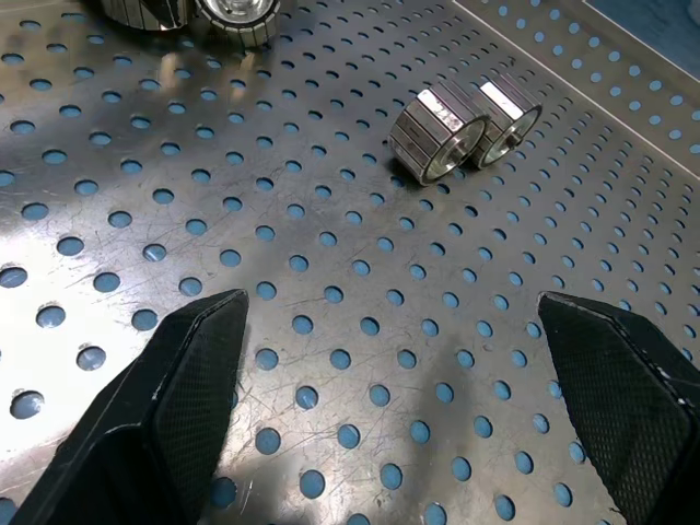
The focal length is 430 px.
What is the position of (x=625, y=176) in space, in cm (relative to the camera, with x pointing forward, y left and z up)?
(22.3, -15.0, 4.8)

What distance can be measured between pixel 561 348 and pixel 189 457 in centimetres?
7.7

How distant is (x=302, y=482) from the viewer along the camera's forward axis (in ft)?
0.329

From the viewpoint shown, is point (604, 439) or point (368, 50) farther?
point (368, 50)

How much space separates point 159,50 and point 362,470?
16.4cm

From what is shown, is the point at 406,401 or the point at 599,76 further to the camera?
the point at 599,76

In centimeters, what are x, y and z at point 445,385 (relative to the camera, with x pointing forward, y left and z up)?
(12.6, -3.0, -3.5)

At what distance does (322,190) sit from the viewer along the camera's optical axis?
0.500ft

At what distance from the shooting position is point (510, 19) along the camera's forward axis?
0.270 meters

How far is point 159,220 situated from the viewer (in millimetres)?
124

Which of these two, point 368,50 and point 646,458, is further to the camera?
point 368,50

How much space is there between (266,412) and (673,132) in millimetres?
286

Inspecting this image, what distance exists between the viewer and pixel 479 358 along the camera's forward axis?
0.134 metres

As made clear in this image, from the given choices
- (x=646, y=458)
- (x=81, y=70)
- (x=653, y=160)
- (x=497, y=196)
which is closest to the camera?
(x=646, y=458)

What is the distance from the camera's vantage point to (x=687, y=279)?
0.191 metres

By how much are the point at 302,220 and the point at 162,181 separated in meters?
0.045

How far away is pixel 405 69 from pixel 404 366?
156mm

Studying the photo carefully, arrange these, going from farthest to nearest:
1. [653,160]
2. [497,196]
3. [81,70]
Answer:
[653,160] > [497,196] > [81,70]

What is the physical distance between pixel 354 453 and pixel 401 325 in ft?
0.133

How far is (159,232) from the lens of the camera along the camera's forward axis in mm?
122

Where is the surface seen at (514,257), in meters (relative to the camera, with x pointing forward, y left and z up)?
(0.163, -0.066, 0.003)

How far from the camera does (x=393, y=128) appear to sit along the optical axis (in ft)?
0.510

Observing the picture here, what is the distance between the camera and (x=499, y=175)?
0.189 m
